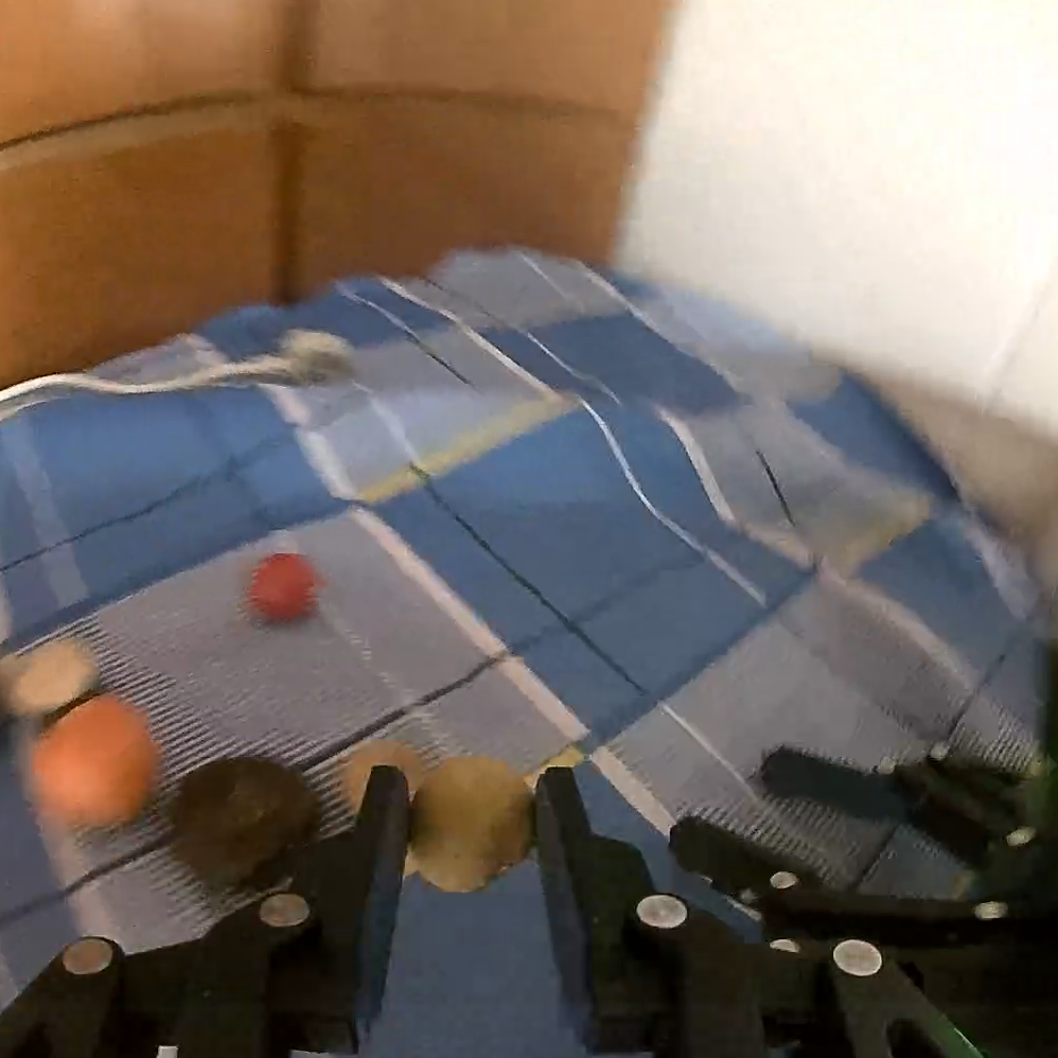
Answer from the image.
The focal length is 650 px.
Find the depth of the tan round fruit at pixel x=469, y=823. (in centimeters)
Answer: 11.1 centimeters
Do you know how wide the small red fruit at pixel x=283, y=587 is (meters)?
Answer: 0.028 meters
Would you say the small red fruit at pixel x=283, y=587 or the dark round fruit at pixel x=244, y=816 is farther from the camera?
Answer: the small red fruit
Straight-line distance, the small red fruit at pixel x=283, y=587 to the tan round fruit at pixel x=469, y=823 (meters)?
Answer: 0.153 meters
